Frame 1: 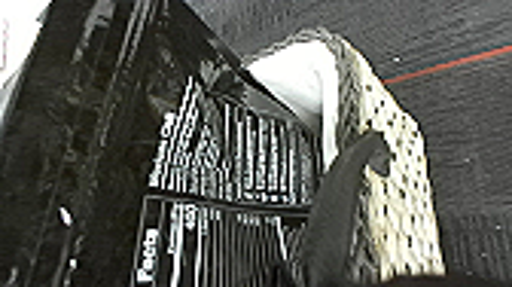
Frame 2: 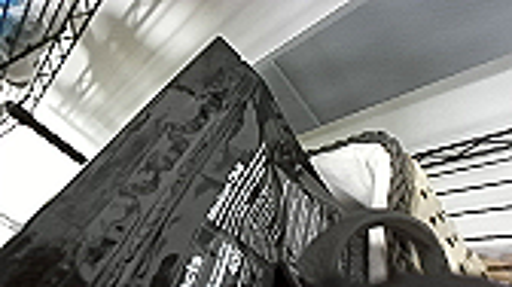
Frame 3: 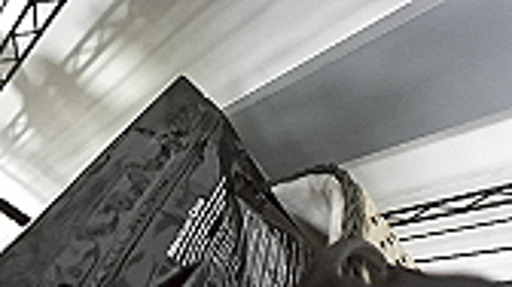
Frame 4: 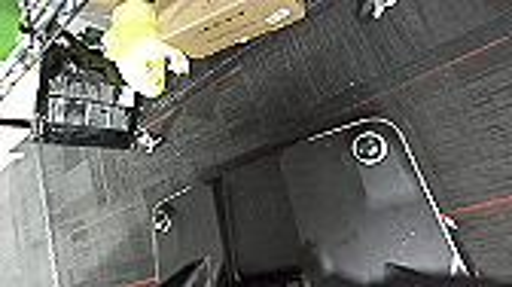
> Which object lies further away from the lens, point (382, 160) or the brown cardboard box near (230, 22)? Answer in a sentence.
That's the brown cardboard box near (230, 22).
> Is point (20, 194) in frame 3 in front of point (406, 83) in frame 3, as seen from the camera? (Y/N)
N
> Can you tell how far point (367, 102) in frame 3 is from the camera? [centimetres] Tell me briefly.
Roughly 26.2 cm.
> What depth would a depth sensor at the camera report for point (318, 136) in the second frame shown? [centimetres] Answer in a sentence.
Point (318, 136) in the second frame shown sits about 45.9 cm away.
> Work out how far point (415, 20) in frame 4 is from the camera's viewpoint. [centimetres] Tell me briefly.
Estimated at 67.2 cm.
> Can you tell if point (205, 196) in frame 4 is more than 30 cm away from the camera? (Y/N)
Y
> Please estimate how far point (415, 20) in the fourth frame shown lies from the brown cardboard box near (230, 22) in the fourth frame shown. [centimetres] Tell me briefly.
About 47.7 cm.
